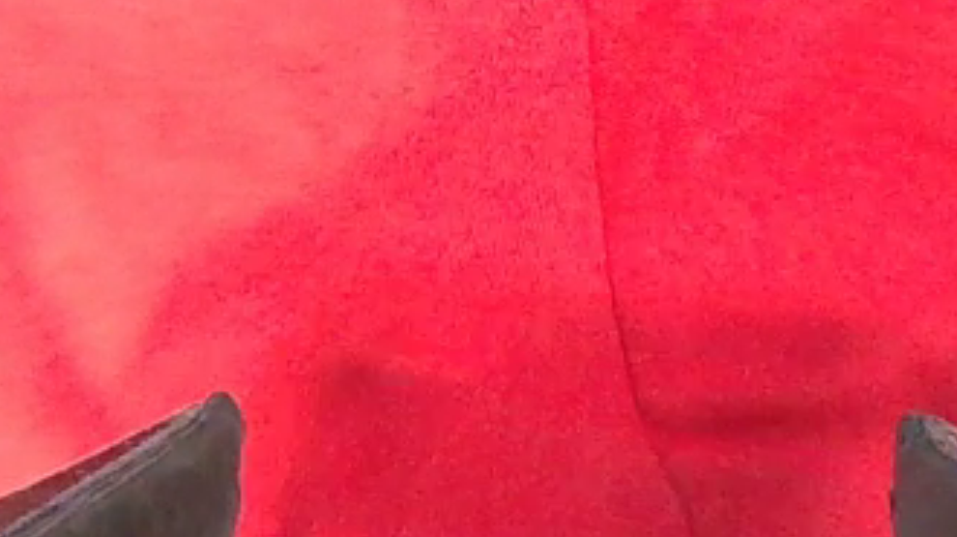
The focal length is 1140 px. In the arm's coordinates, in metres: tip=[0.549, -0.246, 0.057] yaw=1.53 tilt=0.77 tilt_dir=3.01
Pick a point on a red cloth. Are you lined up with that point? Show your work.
Red cloth: pixel (642, 47)
Spot straight below the gripper: (553, 386)
Offset right in the image ≈ 0.013 m
Offset up in the image ≈ 0.053 m
Image right, in the arm's axes = (cos(yaw), sin(yaw)) = (cos(1.53), sin(1.53)) = (0.041, 0.999)
Image up, in the arm's axes = (-sin(yaw), cos(yaw)) = (-0.999, 0.041)
Move = offset right × image right + offset up × image up = 0.013 × (0.041, 0.999) + 0.053 × (-0.999, 0.041) = (-0.052, 0.015) m
Target = tip + move = (0.549, -0.246) + (-0.052, 0.015) = (0.497, -0.231) m
Length of the move = √((-0.052)² + 0.015²) = 0.054 m
Lined up (within 0.02 m)? 0.054 ≥ 0.02, so no
